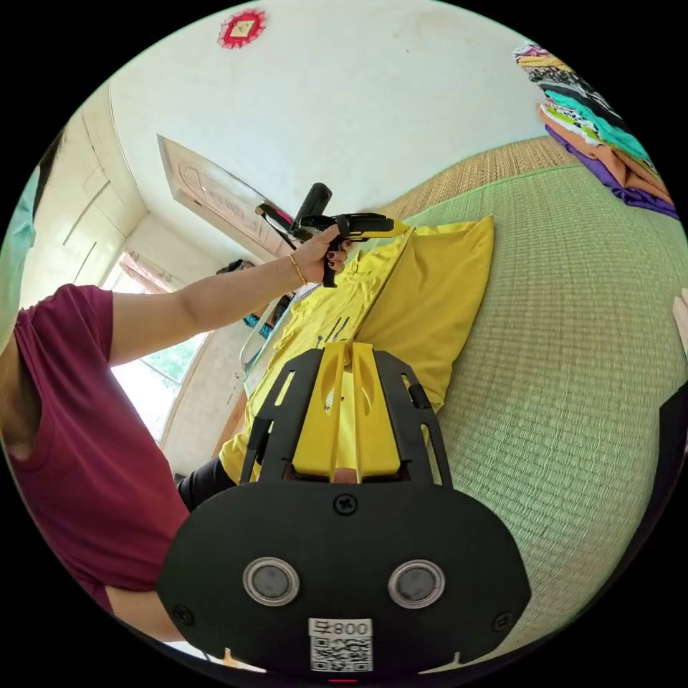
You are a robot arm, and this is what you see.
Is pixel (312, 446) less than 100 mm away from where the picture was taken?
yes
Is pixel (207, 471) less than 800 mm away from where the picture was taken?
yes
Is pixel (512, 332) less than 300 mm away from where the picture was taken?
yes
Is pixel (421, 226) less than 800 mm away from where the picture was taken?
yes
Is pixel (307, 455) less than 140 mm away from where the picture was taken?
yes
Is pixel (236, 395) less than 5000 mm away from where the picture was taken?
yes
